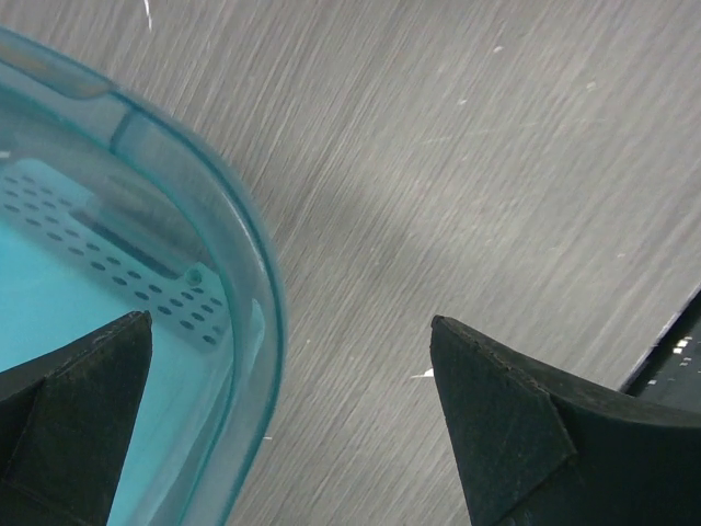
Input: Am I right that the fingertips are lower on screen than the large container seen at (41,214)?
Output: Yes.
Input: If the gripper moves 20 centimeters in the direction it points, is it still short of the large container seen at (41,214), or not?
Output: no
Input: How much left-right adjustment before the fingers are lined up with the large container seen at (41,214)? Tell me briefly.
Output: 14.7 centimeters left, roughly.
